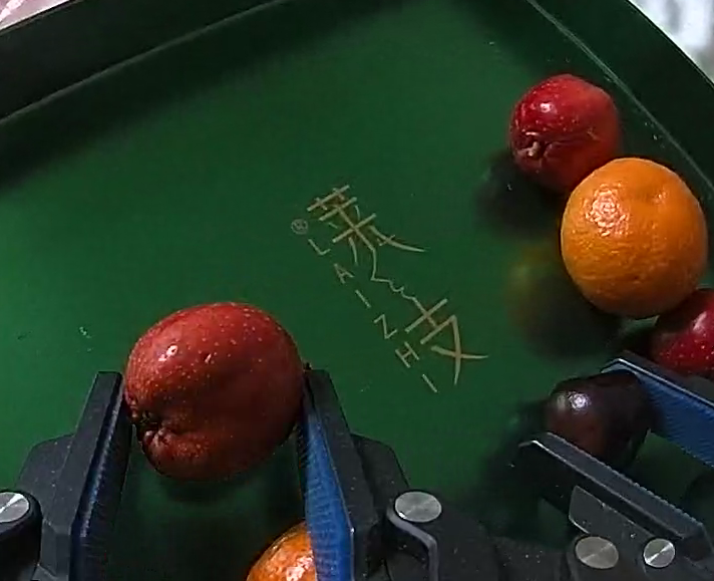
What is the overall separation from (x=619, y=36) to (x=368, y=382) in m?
0.178

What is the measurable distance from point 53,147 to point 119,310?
0.055 meters

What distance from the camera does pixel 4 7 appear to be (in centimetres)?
16.1

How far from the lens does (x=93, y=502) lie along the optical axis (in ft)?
0.257

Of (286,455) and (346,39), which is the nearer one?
(286,455)

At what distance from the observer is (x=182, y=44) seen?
7.18 inches

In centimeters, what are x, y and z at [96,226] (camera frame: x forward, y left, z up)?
(15.0, 6.7, 1.6)

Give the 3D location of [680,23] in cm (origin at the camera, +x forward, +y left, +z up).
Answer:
(25.7, -17.0, 12.3)

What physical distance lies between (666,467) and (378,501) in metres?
0.118

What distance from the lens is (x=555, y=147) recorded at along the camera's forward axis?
17.5 cm

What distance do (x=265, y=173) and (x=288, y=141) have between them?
14mm

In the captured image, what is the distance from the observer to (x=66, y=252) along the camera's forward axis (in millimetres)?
144

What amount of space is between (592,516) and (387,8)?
18.4 centimetres

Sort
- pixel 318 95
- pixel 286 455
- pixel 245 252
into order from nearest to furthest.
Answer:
1. pixel 286 455
2. pixel 245 252
3. pixel 318 95

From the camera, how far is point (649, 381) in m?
0.150

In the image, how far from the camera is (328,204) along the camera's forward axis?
17.0 centimetres

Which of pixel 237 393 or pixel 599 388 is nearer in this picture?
pixel 237 393

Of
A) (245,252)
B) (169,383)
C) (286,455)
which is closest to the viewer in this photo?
(169,383)

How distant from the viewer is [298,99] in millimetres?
185

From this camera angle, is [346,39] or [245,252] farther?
[346,39]

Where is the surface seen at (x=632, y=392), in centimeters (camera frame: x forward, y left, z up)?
(14.7, -7.2, -2.7)

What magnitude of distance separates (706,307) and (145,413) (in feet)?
0.495

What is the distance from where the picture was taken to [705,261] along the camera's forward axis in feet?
0.532
